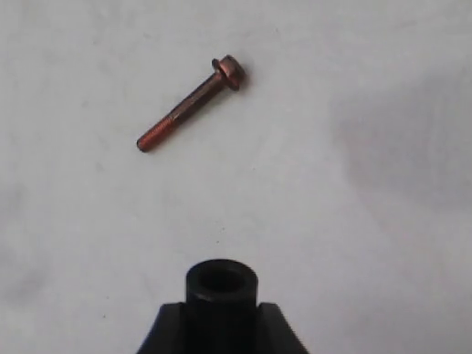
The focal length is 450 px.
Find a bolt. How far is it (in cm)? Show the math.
Position in the image: (191, 103)
Edges: (162, 142), (238, 61)
Span in the image = √((238 − 162)² + (142 − 61)²) = 111 px
Physical span ≈ 5.8 cm
Distance = focal length × physical span ÷ span in the image = 450 × 5.8 ÷ 111 = 23.5 cm
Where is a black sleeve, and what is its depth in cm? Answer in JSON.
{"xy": [219, 347], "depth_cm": 10.4}
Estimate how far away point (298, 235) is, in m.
0.227
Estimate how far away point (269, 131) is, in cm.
22.6
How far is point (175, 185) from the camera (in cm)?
24.5
